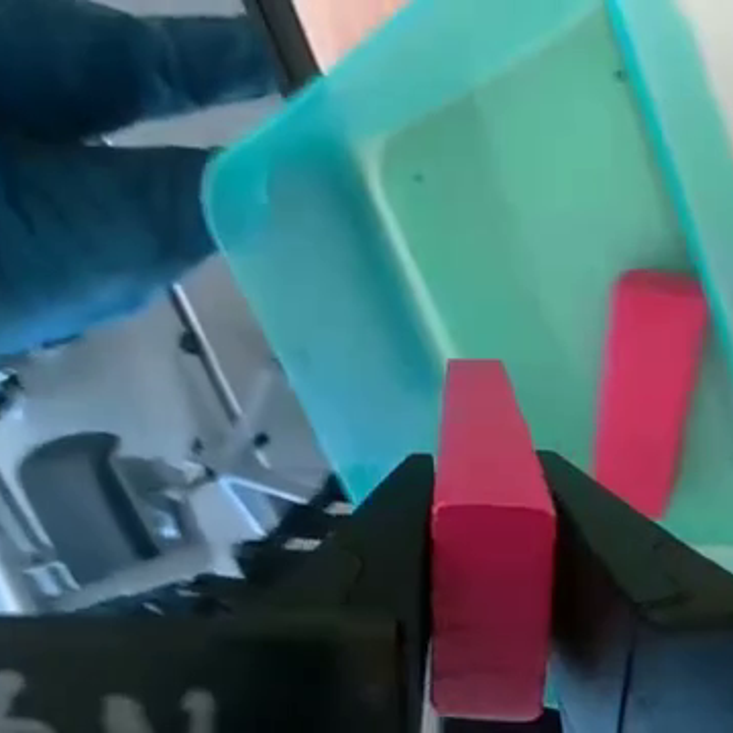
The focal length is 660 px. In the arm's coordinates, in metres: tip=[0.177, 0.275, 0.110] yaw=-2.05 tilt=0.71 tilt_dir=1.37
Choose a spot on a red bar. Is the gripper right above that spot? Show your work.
Red bar: at (652, 408)
Spot straight below the gripper: (689, 293)
Error right in the picture: about -0.002 m
Error up in the picture: about -0.036 m
Picture right, in the arm's axes = (cos(yaw), sin(yaw)) = (cos(-2.05), sin(-2.05)) = (-0.461, -0.887)
Picture up, in the arm's axes = (-sin(yaw), cos(yaw)) = (0.887, -0.461)
Move = error right * picture right + error up * picture up = -0.002 * (-0.461, -0.887) + (-0.036) * (0.887, -0.461) = (-0.031, 0.018) m
New position = tip + move = (0.177, 0.275) + (-0.031, 0.018) = (0.146, 0.293) m
Length of the move = sqrt((-0.031)^2 + 0.018^2) = 0.036 m
Lined up (within 0.02 m)? 0.036 >= 0.02, so no
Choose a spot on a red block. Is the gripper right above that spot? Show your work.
Red block: at (487, 534)
Spot straight below the gripper: (689, 293)
Error right in the picture: about 0.018 m, after correcting for the viewing angle (in raw pixels, the point is left of the landing spot)
Error up in the picture: about 0.018 m, after correcting for the viewing angle (in raw pixels, the point is below the landing spot)
Picture right, in the arm's axes = (cos(yaw), sin(yaw)) = (cos(-2.05), sin(-2.05)) = (-0.461, -0.887)
Picture up, in the arm's axes = (-sin(yaw), cos(yaw)) = (0.887, -0.461)
Move = error right * picture right + error up * picture up = 0.018 * (-0.461, -0.887) + 0.018 * (0.887, -0.461) = (0.008, -0.024) m
New position = tip + move = (0.177, 0.275) + (0.008, -0.024) = (0.185, 0.251) m
Length of the move = sqrt(0.008^2 + (-0.024)^2) = 0.025 m
Lined up (within 0.02 m)? 0.025 >= 0.02, so no
